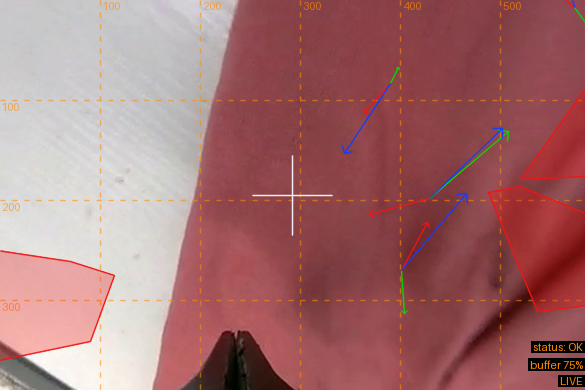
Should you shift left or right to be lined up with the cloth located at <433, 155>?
Right
